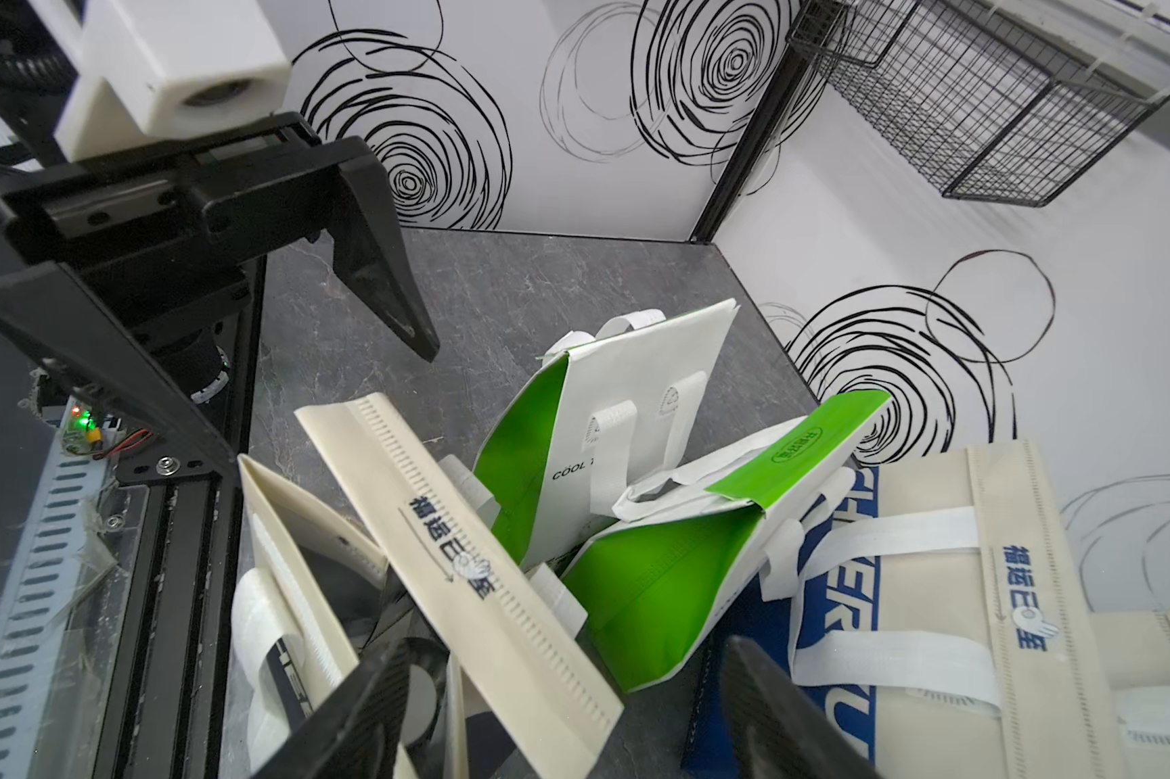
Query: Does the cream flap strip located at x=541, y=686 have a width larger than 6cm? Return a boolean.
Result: False
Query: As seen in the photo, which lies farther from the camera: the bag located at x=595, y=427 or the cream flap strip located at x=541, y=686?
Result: The bag.
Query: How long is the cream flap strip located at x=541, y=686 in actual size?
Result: Approx. 12.4cm.
